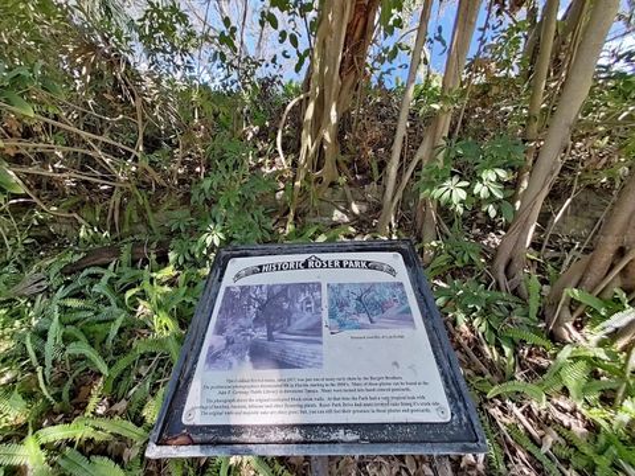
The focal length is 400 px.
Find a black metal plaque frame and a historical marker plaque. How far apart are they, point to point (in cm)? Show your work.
Black metal plaque frame: pixel (318, 434), depth: about 75.8 cm
Historical marker plaque: pixel (316, 358), depth: about 87.6 cm
Offset in the image plane: about 10.8 cm
Depth offset = 87.6 - 75.8 = 11.8 cm
Straight-line distance = sqrt(offset in the image plane^2 + depth offset^2) = sqrt(10.8^2 + 11.8^2) = 16.0 cm
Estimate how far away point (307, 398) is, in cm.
80.4
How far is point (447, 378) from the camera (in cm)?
83.4
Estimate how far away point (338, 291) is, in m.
1.021
